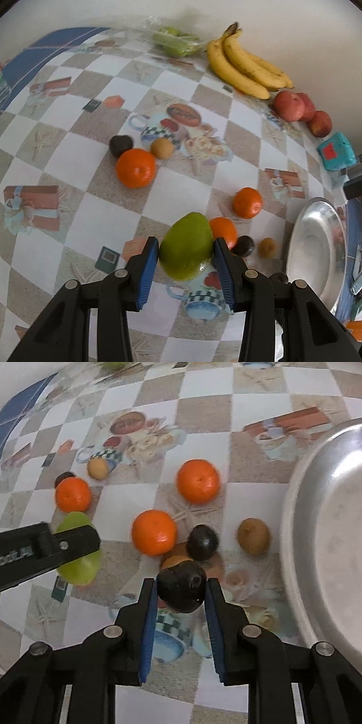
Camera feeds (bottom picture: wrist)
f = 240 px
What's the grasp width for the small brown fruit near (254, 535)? Maybe 25 millimetres.
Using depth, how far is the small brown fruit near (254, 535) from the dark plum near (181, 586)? ~69 millimetres
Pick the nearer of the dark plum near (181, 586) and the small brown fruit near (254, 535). The dark plum.
